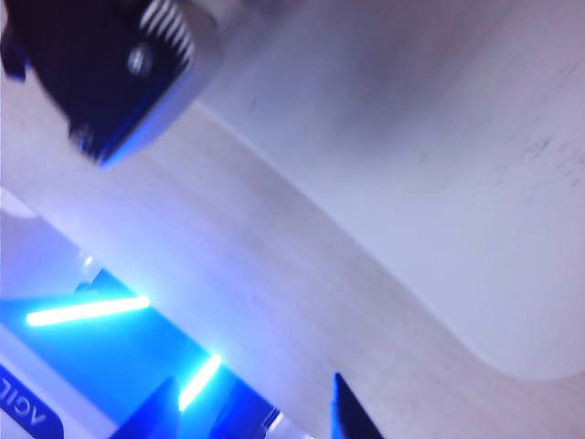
In terms of depth, which comes first from the camera: the spot at (201, 141) or the table @ (439, 137)?
(a) the spot at (201, 141)
(b) the table @ (439, 137)
Answer:
b
What's the depth to the spot at (486, 372)?
(a) 0.148 m
(b) 0.072 m
(c) 0.303 m
Answer:
c
What distance separates the spot at (82, 37) from the camera?
(a) 0.086 m
(b) 0.152 m
Answer:
b
Compared with the spot at (558, 401), is the spot at (189, 47) closer to the camera?
(a) Yes
(b) No
Answer:
a
Does the gap between the lens and the spot at (552, 77) exceed 0.58 m?
(a) Yes
(b) No
Answer:
b
